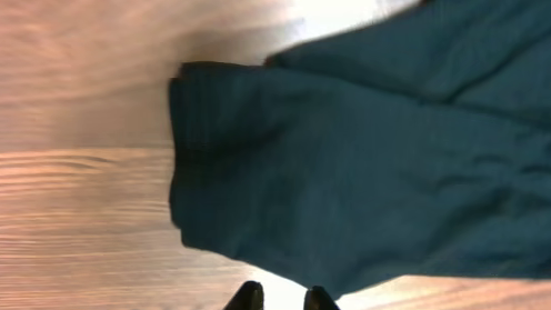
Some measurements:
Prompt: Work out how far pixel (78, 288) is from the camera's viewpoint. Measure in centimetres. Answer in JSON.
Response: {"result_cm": 33}

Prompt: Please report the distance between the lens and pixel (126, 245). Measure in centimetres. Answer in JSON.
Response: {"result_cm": 32}

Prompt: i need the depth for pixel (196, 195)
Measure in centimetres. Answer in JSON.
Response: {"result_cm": 30}

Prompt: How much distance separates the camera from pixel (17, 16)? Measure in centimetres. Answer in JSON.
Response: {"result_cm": 26}

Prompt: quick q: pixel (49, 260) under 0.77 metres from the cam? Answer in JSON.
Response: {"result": true}

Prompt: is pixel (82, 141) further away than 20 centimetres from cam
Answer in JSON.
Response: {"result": true}

